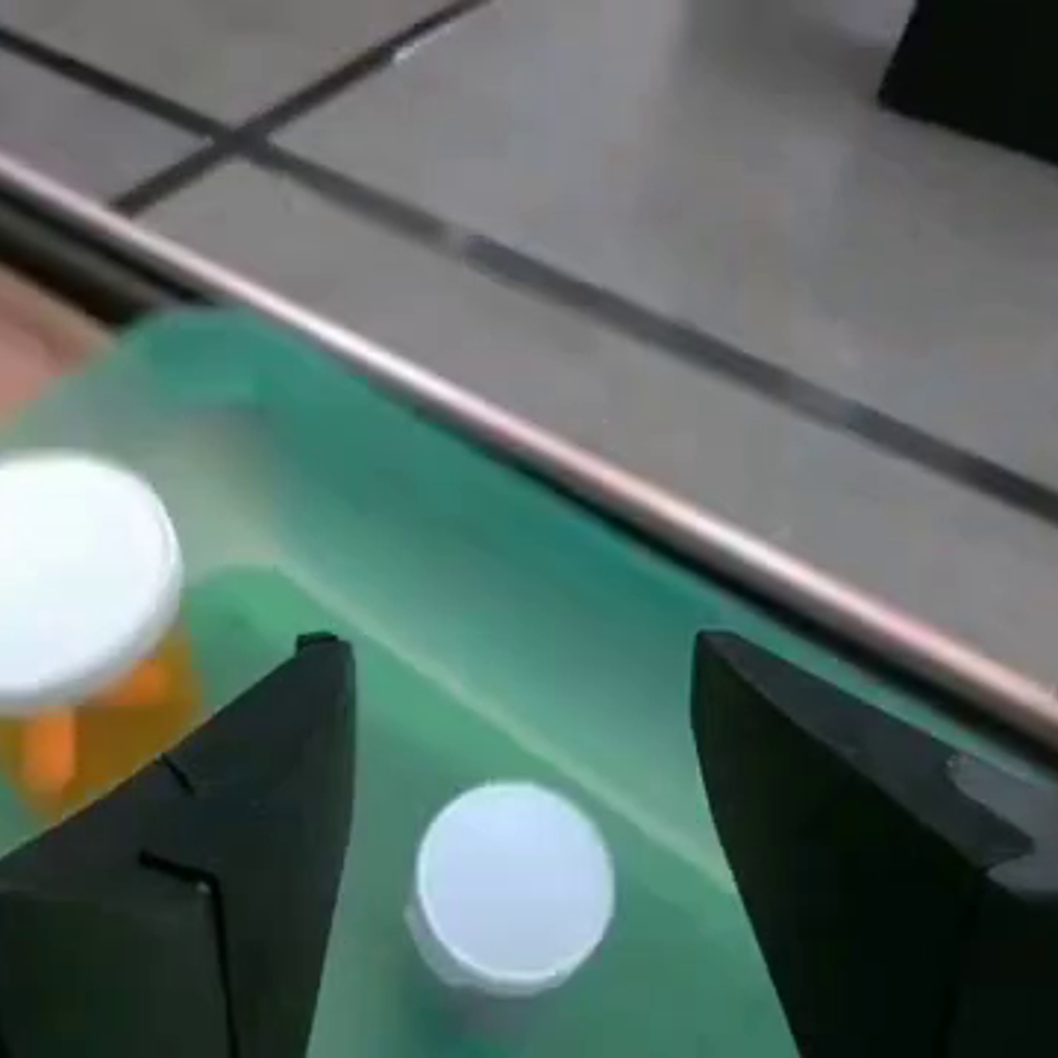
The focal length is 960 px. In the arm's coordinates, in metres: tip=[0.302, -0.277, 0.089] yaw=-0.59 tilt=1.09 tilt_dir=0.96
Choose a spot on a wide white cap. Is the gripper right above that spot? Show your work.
Wide white cap: pixel (27, 589)
Going straight down, the gripper lands at: (487, 944)
Offset right in the image ≈ -0.073 m
Offset up in the image ≈ 0.026 m
Image right, in the arm's axes = (cos(yaw), sin(yaw)) = (cos(-0.59), sin(-0.59)) = (0.831, -0.556)
Image up, in the arm's axes = (-sin(yaw), cos(yaw)) = (0.556, 0.831)
Move = offset right × image right + offset up × image up = -0.073 × (0.831, -0.556) + 0.026 × (0.556, 0.831) = (-0.046, 0.062) m
New position = tip + move = (0.302, -0.277) + (-0.046, 0.062) = (0.256, -0.215) m
Distance to move = √((-0.046)² + 0.062²) = 0.077 m
Lined up (within 0.02 m)? 0.077 ≥ 0.02, so no
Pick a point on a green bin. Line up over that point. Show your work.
Green bin: pixel (401, 468)
Going straight down, the gripper lands at: (487, 944)
Offset right in the image ≈ -0.019 m
Offset up in the image ≈ 0.070 m
Image right, in the arm's axes = (cos(yaw), sin(yaw)) = (cos(-0.59), sin(-0.59)) = (0.831, -0.556)
Image up, in the arm's axes = (-sin(yaw), cos(yaw)) = (0.556, 0.831)
Move = offset right × image right + offset up × image up = -0.019 × (0.831, -0.556) + 0.070 × (0.556, 0.831) = (0.023, 0.069) m
New position = tip + move = (0.302, -0.277) + (0.023, 0.069) = (0.325, -0.208) m
Distance to move = √(0.023² + 0.069²) = 0.073 m
Lined up before the move (within 0.02 m)? 0.073 ≥ 0.02, so no
